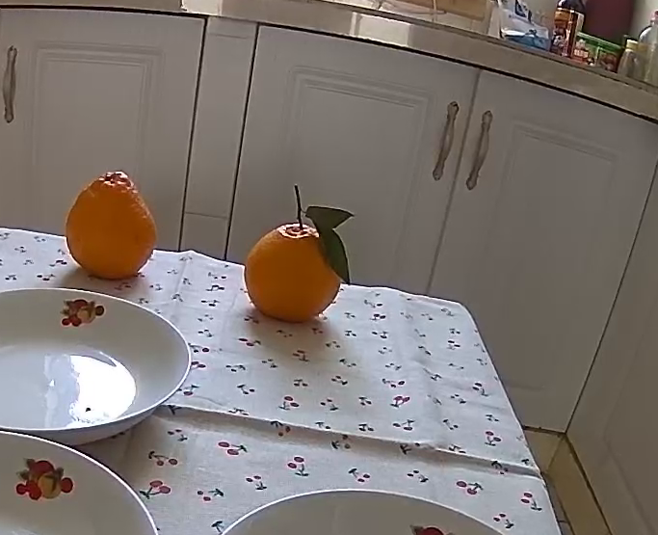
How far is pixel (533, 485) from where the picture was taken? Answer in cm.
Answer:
Approximately 45.2 cm.
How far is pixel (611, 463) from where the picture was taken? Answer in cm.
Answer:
Approximately 123.4 cm.
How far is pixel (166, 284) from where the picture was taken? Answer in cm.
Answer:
Approximately 63.5 cm.
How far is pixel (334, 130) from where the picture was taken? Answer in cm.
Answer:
Approximately 124.5 cm.
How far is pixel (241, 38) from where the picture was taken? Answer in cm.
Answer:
Approximately 118.5 cm.
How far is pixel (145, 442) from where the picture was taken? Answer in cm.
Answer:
Approximately 40.4 cm.
